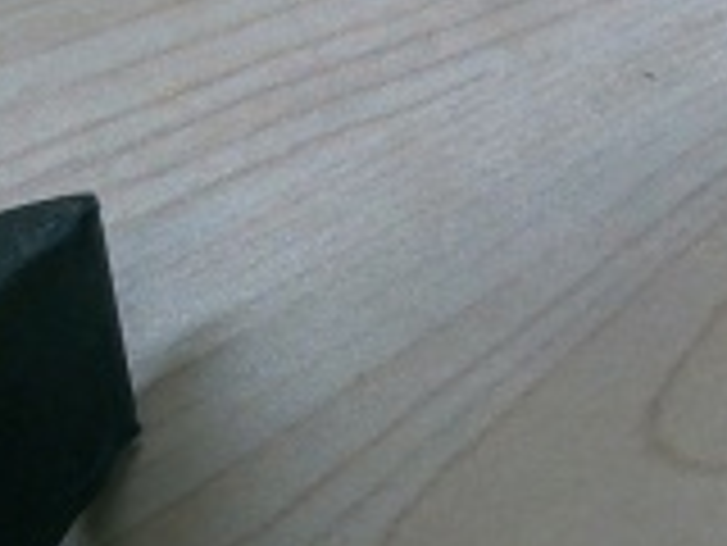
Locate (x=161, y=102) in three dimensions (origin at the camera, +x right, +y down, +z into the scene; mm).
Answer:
(-21, -19, 113)

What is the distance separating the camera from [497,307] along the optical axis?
0.320 feet

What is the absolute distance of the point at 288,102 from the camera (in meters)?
0.11

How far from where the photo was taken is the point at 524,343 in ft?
0.31

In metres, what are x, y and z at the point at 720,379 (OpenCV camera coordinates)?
(0.034, 0.010, 0.091)

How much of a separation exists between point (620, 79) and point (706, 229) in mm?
20

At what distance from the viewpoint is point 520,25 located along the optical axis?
109mm

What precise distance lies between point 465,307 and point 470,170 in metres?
0.01

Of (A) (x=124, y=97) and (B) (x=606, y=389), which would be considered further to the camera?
(A) (x=124, y=97)

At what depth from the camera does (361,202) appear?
0.10m

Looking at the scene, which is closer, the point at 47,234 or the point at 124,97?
the point at 47,234

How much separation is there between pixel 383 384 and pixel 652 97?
4.2 centimetres

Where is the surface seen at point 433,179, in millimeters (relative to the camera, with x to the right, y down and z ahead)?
(8, -10, 104)

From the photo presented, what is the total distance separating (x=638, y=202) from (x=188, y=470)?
5.1 centimetres

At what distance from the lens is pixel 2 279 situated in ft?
0.24

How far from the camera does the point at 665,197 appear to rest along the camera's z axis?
0.10 meters

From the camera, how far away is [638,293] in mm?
96

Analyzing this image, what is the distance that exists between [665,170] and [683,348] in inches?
0.77

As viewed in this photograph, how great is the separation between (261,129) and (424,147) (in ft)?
0.06

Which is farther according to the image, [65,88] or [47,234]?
[65,88]

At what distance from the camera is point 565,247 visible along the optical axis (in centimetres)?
9.9
